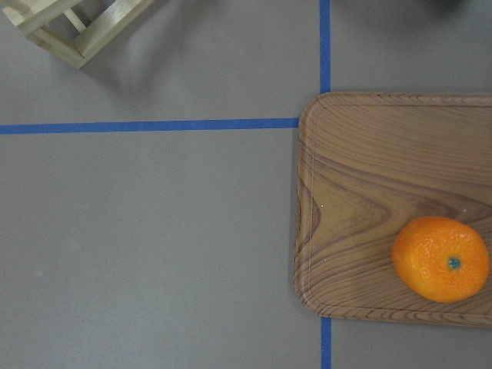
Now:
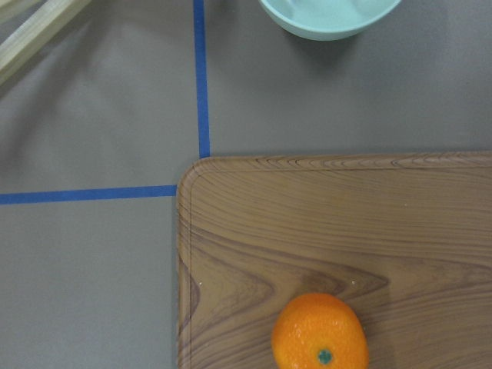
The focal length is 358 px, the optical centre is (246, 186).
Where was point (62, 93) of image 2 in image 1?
[192, 29]
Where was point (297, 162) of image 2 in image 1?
[418, 98]
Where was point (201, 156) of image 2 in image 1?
[321, 91]
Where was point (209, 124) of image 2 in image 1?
[332, 60]
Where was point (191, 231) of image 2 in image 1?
[314, 159]
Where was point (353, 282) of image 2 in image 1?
[464, 210]
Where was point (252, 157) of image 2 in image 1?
[373, 92]
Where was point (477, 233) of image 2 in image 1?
out of view
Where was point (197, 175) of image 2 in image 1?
[322, 107]
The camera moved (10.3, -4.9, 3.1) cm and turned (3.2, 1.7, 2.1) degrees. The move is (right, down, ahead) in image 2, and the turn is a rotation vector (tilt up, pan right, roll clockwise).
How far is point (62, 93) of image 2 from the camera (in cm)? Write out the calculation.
In image 1: (192, 29)
Lens distortion: small
Without the rotation = (192, 29) rotated by (-3.2, -1.7, -2.1) degrees = (177, 54)
Disparity in x = 177 - 62 = 115 px
Pixels from centre = 177 - 246 = -69 px
Depth = (focal length * move right - pixels from centre * move ahead) / disparity = (358 * 10.3 - (-69) * 3.1) / 115 = (3687.4 - (-213.9)) / 115 = 3901.3 / 115 = 33.9 cm
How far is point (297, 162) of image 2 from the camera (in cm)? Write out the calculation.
In image 1: (418, 98)
Lens distortion: small
Without the rotation = (418, 98) rotated by (-3.2, -1.7, -2.1) degrees = (400, 114)
Disparity in x = 400 - 297 = 103 px
Pixels from centre = 400 - 246 = 154 px
Depth = (focal length * move right - pixels from centre * move ahead) / disparity = (358 * 10.3 - 154 * 3.1) / 103 = (3687.4 - 477.4) / 103 = 3210 / 103 = 31.2 cm
